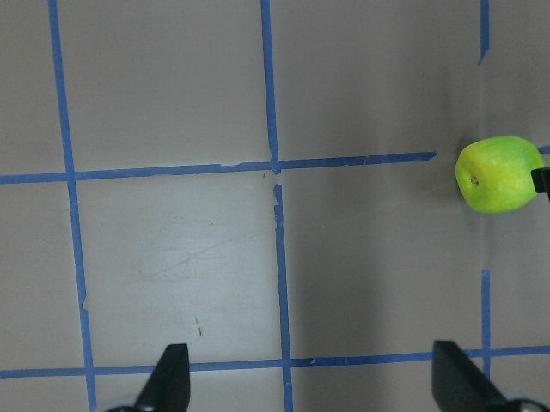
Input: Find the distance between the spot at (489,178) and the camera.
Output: 40.0 centimeters.
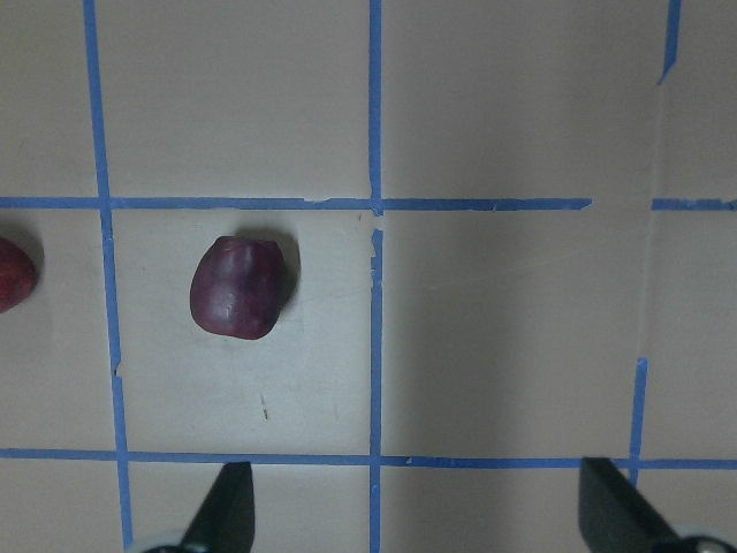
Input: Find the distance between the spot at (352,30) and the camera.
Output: 43.6 centimeters.
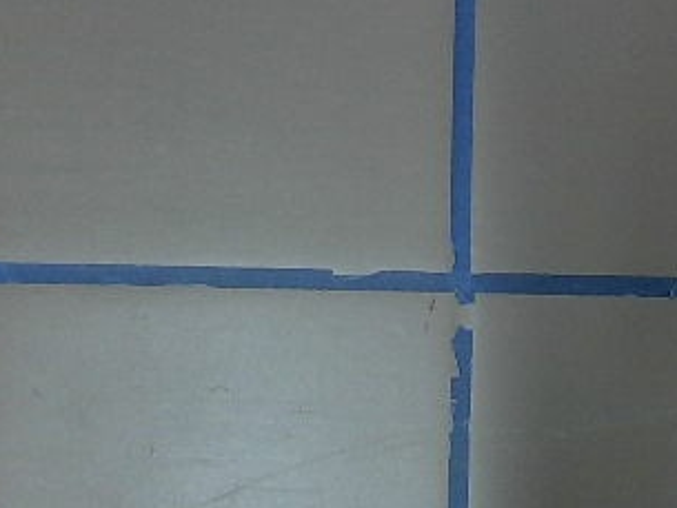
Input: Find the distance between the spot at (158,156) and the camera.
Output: 50.9 centimeters.
